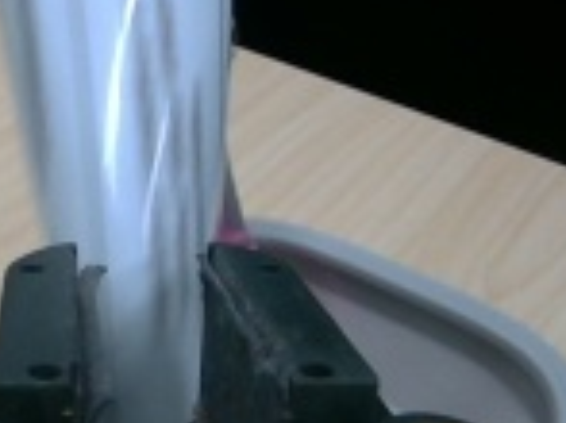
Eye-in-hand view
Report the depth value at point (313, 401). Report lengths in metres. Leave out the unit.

0.076

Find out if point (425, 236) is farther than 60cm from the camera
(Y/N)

N.

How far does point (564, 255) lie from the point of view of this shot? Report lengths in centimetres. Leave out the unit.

39.0

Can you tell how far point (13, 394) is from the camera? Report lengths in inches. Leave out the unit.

2.8

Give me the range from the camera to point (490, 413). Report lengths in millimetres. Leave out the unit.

160

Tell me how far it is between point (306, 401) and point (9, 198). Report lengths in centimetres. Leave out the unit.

29.7

